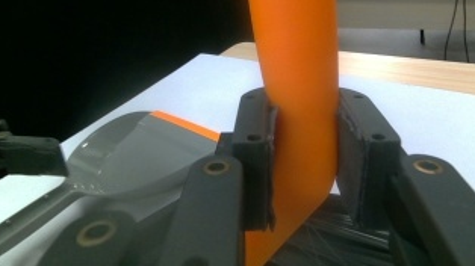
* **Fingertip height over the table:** 16.5 centimeters
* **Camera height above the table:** 23.1 centimeters
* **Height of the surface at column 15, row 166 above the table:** 12.7 centimeters
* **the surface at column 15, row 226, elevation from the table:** 3.6 centimeters
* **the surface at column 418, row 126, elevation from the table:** 0.0 centimeters
